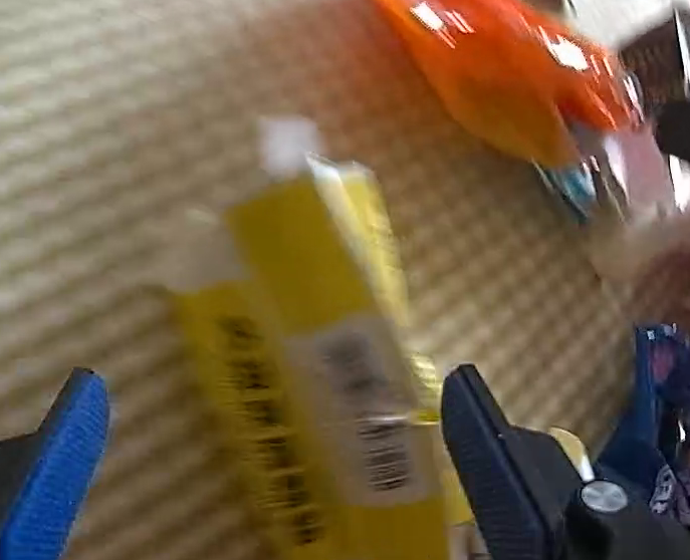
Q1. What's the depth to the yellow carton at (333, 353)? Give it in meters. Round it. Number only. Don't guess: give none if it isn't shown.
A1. 0.14

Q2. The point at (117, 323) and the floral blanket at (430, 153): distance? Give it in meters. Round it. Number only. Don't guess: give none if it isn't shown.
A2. none

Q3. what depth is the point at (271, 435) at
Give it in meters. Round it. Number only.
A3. 0.15

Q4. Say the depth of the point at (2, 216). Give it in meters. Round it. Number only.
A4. 0.15

